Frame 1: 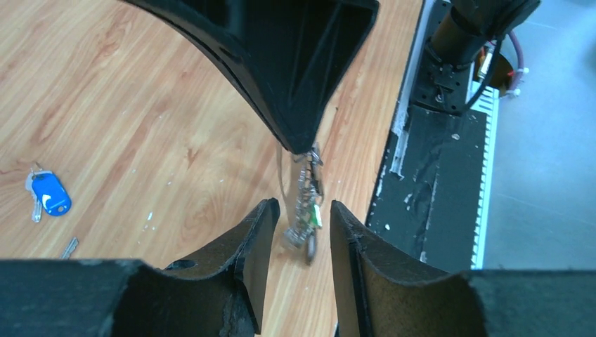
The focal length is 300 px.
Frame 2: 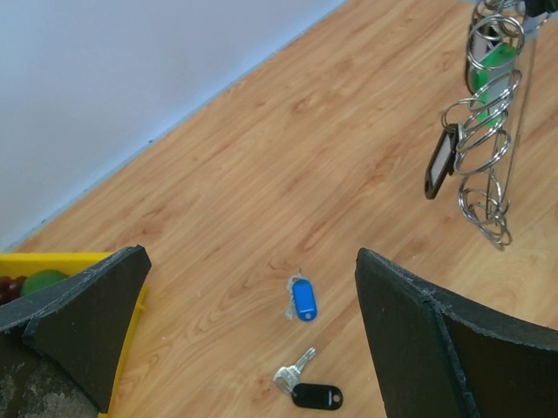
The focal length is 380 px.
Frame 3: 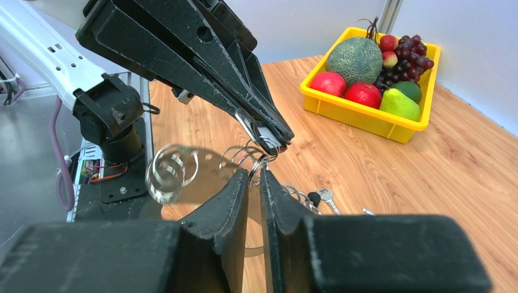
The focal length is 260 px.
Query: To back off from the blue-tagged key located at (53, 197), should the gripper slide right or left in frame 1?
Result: Right.
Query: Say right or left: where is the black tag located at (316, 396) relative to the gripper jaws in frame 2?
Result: Right.
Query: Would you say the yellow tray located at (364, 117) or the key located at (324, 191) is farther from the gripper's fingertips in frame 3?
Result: The yellow tray.
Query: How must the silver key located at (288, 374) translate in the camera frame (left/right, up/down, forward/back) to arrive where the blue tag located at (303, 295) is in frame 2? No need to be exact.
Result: Right by 0.02 m / up by 0.07 m / forward by 0.04 m.
